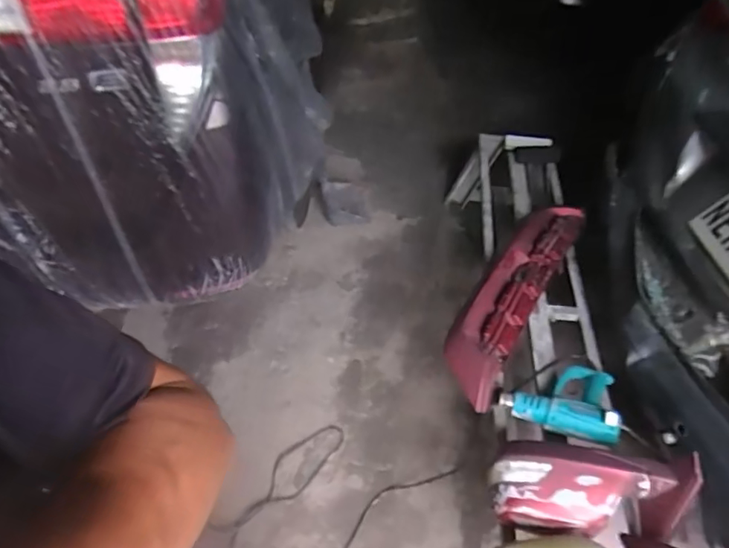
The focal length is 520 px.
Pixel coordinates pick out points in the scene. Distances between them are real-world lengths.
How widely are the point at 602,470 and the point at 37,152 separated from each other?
120.2 centimetres

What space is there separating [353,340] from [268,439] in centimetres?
41.0

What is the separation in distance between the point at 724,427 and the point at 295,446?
1.030 metres

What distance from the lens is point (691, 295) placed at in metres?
1.214

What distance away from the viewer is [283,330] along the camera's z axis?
1754mm

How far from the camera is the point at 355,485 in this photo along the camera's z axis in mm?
1404

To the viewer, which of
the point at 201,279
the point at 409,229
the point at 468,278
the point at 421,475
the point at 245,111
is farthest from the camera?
the point at 409,229

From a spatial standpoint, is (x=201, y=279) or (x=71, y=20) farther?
(x=201, y=279)

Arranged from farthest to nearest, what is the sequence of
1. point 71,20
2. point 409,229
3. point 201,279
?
point 409,229 > point 201,279 > point 71,20

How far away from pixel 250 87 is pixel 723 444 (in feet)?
3.893

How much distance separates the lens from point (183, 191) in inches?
42.17

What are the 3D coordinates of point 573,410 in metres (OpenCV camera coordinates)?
(0.439, 0.286, 1.094)

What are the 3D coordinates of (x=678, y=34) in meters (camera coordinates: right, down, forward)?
(0.768, -0.586, 1.277)

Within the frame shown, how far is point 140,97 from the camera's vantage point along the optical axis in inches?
37.40

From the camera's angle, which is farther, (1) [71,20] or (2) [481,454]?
(2) [481,454]

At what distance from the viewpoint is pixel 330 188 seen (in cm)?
205.9

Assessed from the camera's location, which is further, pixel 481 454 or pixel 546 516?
pixel 481 454

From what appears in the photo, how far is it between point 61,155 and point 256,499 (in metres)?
0.962

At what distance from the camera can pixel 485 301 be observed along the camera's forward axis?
1.316 m

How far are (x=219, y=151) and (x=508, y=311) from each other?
762 mm

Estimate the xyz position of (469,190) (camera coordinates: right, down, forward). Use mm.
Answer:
(404, -319, 2004)

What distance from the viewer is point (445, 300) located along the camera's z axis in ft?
5.765

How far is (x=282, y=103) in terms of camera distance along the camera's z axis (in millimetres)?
1184
